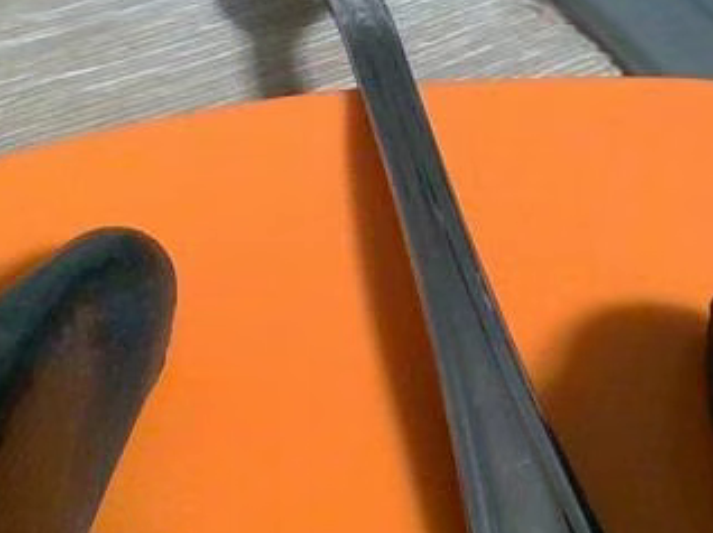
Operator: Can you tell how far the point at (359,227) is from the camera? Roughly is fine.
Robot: 11cm
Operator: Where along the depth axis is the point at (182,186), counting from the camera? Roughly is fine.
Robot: 12cm
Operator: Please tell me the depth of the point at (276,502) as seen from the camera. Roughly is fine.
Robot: 9cm
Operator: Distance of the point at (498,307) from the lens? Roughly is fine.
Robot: 10cm
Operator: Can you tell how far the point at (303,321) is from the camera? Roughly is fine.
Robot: 11cm
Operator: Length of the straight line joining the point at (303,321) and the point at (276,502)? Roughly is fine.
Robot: 2cm
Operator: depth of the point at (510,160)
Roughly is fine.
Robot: 12cm
